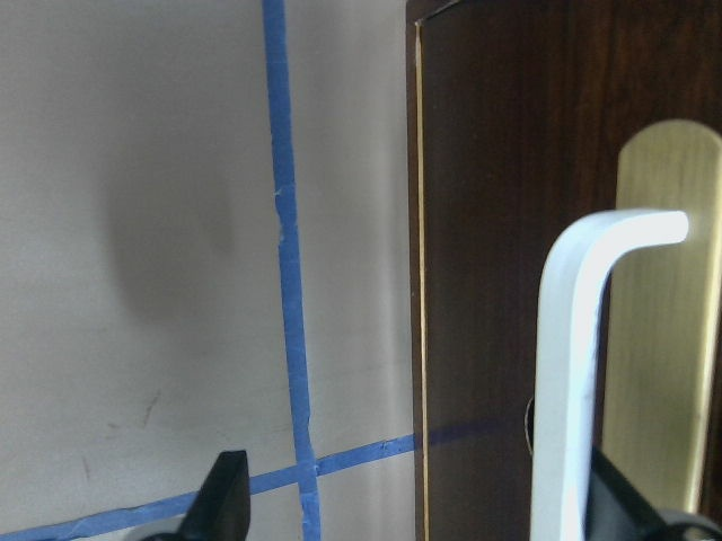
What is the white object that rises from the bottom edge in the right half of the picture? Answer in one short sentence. It is a bent handle.
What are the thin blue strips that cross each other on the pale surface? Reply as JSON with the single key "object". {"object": "tape"}
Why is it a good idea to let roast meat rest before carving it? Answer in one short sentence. Resting helps the meat keep more of its juices when it is cut.
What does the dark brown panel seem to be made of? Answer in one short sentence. It seems to be made of wood.
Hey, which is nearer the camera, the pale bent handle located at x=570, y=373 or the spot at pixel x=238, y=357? the pale bent handle located at x=570, y=373
